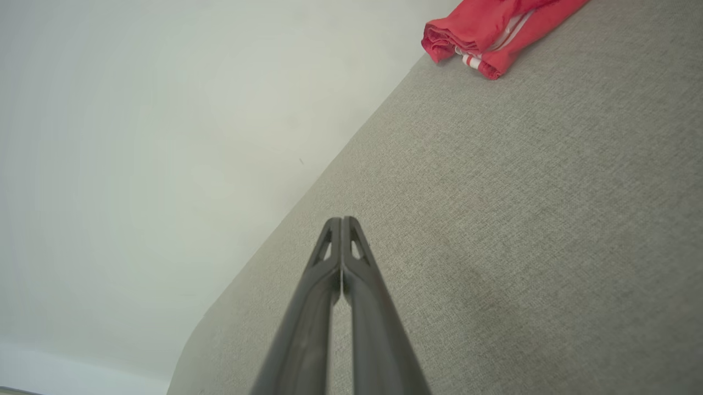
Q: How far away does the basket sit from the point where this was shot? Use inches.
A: No basket visible.
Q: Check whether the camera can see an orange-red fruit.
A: No.
Q: Depth comparison between the spot at pixel (392, 174) and the garment: which is farther?
A: spot at pixel (392, 174)
Q: Which is farther away in this picture, the spot at pixel (598, 185) or the spot at pixel (168, 83)?
A: spot at pixel (168, 83)
